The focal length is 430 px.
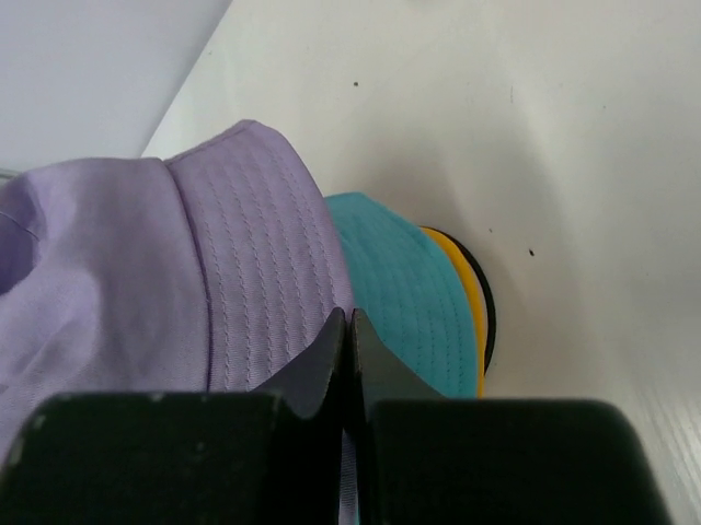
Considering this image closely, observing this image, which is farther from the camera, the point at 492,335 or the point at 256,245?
the point at 492,335

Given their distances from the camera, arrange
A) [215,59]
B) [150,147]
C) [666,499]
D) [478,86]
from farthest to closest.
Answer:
1. [150,147]
2. [215,59]
3. [478,86]
4. [666,499]

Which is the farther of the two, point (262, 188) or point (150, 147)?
point (150, 147)

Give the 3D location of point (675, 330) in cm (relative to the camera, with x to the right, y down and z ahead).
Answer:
(16.5, 3.5, 21.2)

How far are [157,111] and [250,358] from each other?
2.616ft

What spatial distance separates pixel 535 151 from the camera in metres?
0.272

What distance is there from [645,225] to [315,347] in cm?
20.7

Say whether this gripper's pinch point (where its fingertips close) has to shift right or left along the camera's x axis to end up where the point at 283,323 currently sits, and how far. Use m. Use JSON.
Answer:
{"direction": "left", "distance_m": 0.022}

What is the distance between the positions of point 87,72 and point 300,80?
43.9 centimetres

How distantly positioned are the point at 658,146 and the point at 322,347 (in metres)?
0.220

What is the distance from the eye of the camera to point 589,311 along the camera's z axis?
0.242 m

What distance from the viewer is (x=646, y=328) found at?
0.727 feet

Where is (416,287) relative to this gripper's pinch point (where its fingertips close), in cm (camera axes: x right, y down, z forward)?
(3.2, -0.5, 5.0)

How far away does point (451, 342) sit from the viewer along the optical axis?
0.200 meters

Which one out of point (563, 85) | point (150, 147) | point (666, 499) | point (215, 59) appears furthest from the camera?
point (150, 147)

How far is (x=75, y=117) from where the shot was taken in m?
0.771

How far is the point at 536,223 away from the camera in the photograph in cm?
26.9

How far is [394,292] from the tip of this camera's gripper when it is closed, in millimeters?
45

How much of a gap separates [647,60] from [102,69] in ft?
2.476

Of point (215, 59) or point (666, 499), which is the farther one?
point (215, 59)

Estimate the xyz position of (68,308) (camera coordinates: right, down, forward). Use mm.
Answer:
(-88, 15, 134)

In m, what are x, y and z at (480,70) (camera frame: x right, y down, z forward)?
(0.094, -0.138, 0.306)

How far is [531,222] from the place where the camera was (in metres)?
0.270

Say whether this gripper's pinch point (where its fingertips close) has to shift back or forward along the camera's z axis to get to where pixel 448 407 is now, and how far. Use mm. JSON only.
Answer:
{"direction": "back", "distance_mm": 115}

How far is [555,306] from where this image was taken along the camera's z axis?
0.256 m

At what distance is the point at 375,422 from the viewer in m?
0.040

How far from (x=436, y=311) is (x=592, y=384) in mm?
115
